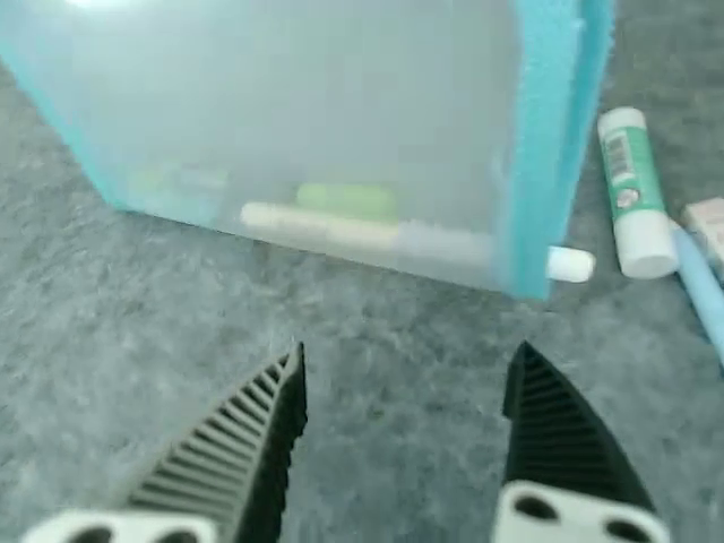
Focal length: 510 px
Q: What's the distance from my viewpoint to pixel (247, 327), in inches? Number only.
A: 7.8
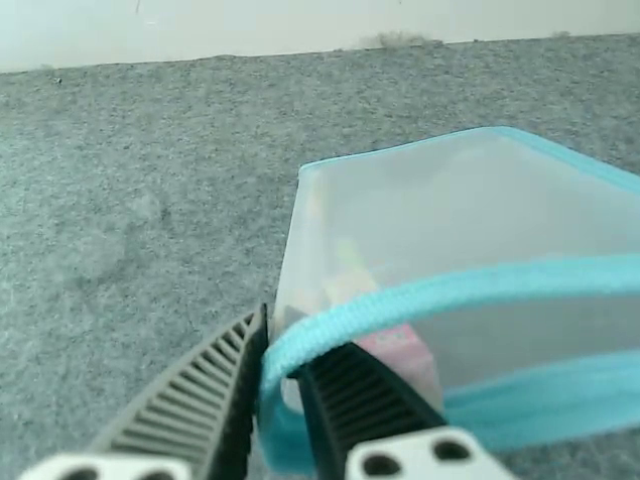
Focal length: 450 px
Q: What's the distance from my viewpoint to pixel (57, 247), in inches? Number only.
A: 10.0
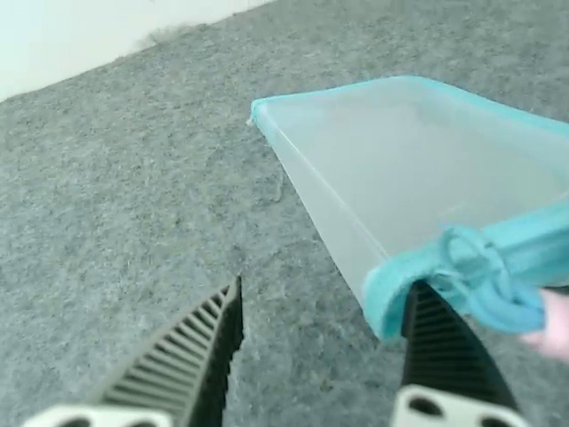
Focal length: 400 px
Q: What's the distance from my viewpoint to pixel (549, 126), in inches? Number only.
A: 9.1
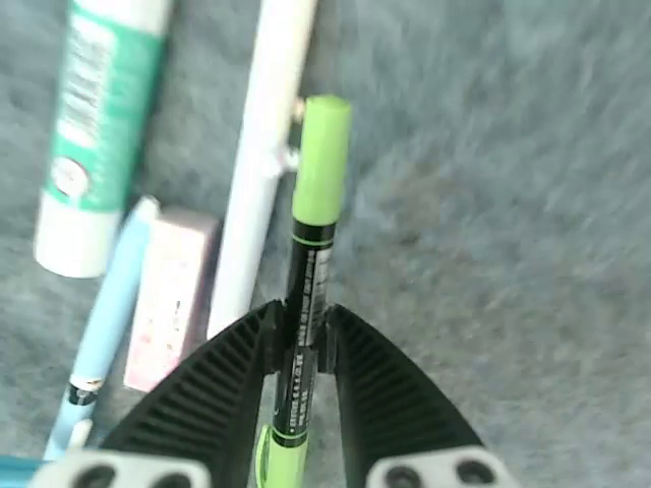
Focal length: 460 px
Q: What's the distance from my viewpoint to pixel (460, 83), in inches? Number only.
A: 5.0
